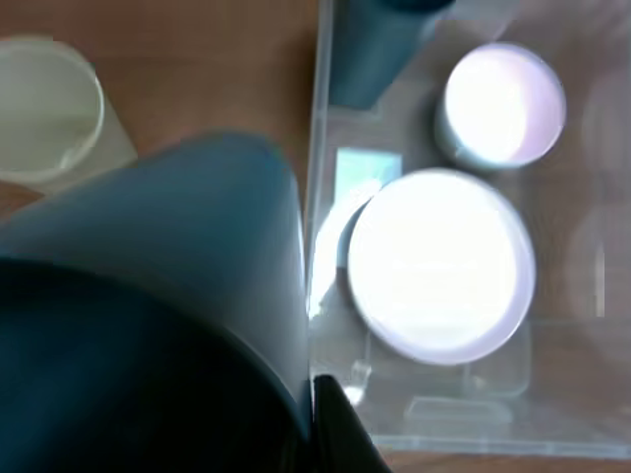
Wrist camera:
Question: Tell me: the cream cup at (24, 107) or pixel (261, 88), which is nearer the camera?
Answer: the cream cup at (24, 107)

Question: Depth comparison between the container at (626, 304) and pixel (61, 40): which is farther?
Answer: pixel (61, 40)

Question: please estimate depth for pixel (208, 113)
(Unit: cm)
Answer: about 44.7 cm

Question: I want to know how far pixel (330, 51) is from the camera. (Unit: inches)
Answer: about 13.0 in

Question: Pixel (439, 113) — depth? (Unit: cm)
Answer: about 42.9 cm

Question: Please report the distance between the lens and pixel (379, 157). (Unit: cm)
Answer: about 46.2 cm

